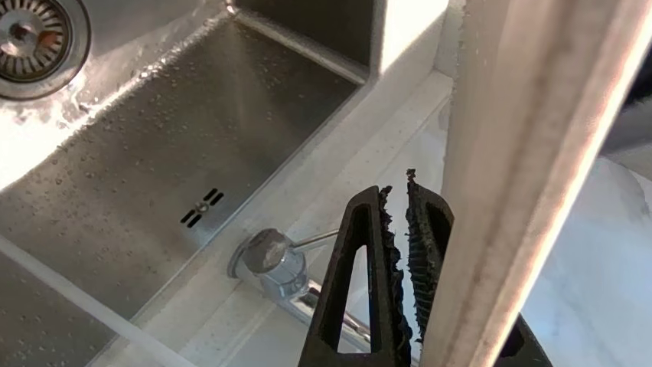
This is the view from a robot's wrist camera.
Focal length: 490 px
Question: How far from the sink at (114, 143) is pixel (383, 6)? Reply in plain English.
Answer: Somewhere around 317 millimetres.

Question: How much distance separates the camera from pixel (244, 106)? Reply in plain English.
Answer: The depth is 573 millimetres.

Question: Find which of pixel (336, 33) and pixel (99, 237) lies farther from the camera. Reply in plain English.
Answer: Pixel (336, 33) is farther.

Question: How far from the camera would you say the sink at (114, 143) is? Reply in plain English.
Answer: It's roughly 536 millimetres from the lens.

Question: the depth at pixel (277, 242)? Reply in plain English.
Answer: 448 millimetres.

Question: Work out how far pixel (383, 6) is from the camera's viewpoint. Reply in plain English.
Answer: It's 523 millimetres away.

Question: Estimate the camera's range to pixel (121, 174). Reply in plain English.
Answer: Its depth is about 519 millimetres.

